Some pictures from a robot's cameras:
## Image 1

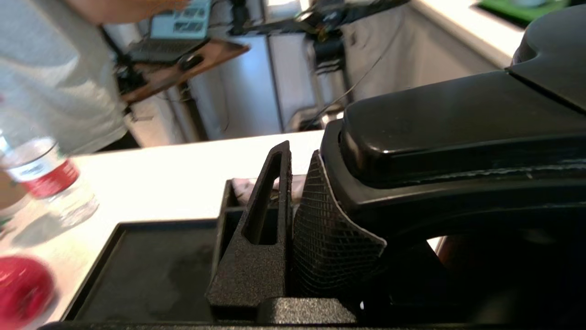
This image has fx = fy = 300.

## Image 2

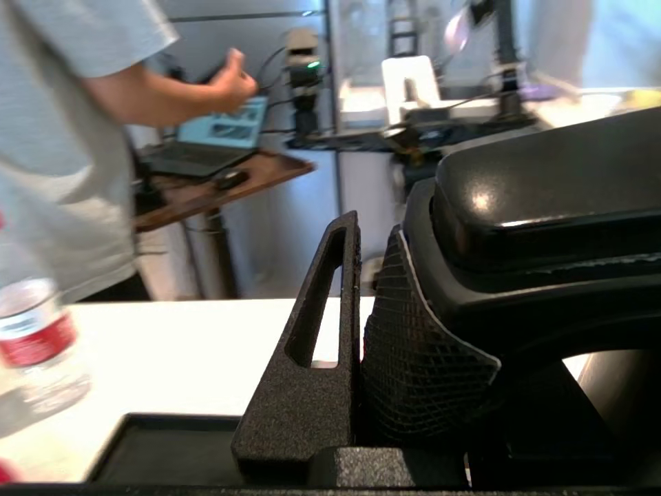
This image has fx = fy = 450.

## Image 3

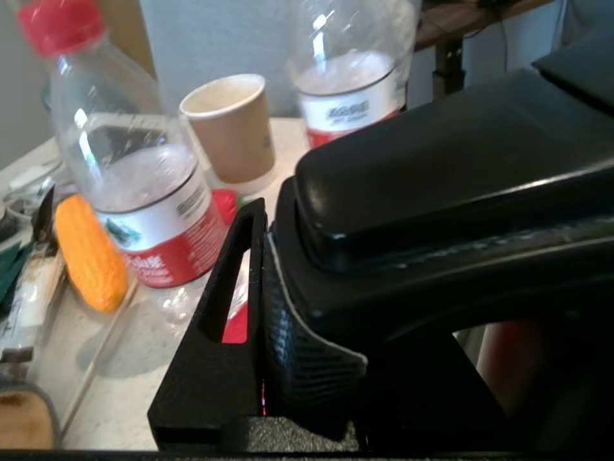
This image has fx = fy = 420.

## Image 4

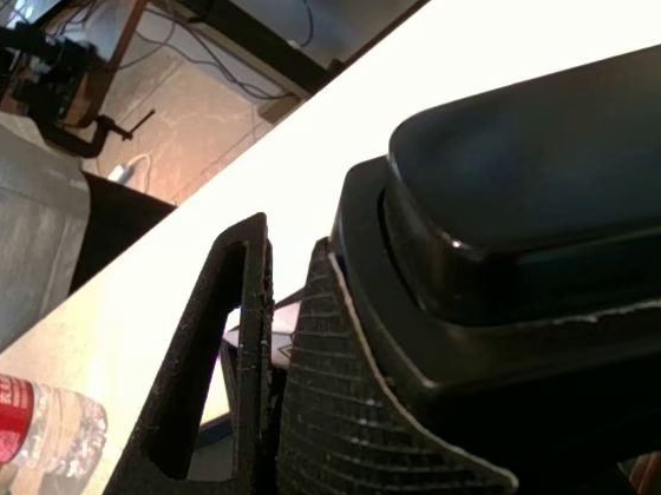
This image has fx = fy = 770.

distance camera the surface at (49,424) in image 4 That's 0.543 m.
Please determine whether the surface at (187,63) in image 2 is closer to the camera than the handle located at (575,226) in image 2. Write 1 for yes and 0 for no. 0
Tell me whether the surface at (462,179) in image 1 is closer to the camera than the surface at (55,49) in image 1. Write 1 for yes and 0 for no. 1
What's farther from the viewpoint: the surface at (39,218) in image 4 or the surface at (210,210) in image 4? Farther: the surface at (39,218) in image 4
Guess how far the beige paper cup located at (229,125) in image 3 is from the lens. Roughly 0.354 m from the viewpoint.
